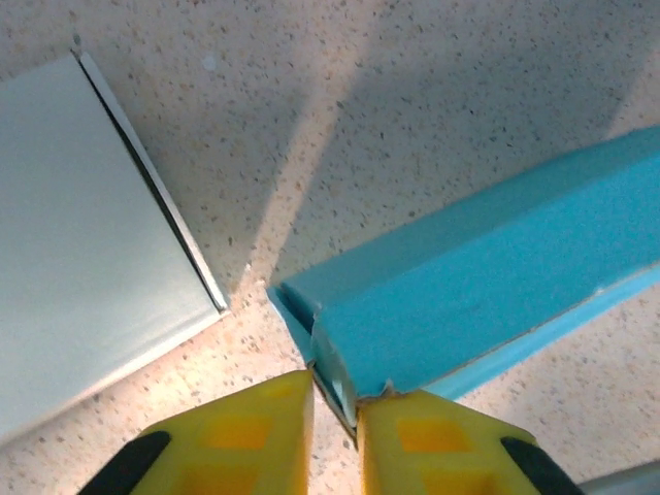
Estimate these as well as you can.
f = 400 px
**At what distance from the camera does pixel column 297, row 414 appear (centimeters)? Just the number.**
7.0

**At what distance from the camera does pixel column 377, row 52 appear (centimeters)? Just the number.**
23.0

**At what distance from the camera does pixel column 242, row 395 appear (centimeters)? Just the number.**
7.6

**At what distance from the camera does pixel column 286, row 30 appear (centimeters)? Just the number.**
21.9

